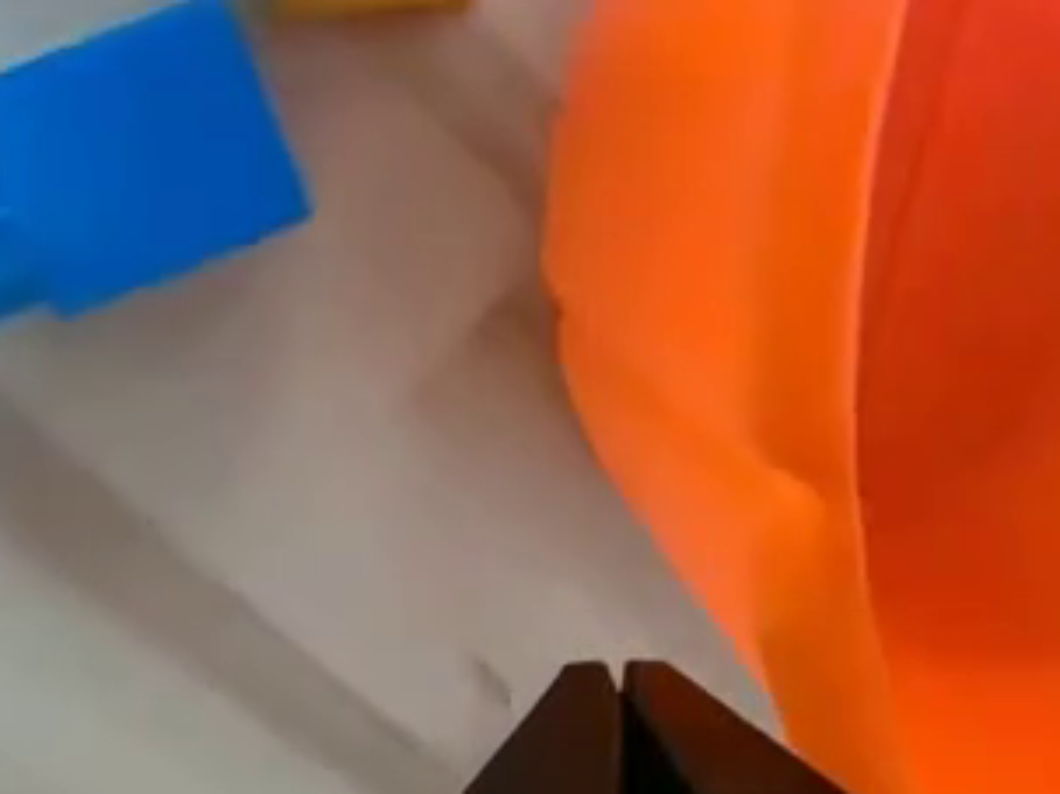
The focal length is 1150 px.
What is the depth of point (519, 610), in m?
0.220
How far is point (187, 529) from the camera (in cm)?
20.1
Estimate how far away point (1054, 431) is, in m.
0.226
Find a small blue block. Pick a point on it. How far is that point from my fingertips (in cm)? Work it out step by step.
Where the fingertips would meet: pixel (641, 726), depth ≈ 10.9 cm
Small blue block: pixel (106, 173), depth ≈ 15.2 cm
Forward = object depth - fingertip depth = 15.2 - 10.9 = 4.3 cm
Right of the fingertips ≈ -6.7 cm
Down from the fingertips ≈ -6.7 cm
Straight-line distance = sqrt(forward^2 + right^2 + down^2) = sqrt(4.3^2 + (-6.7)^2 + (-6.7)^2) = 10.4 cm
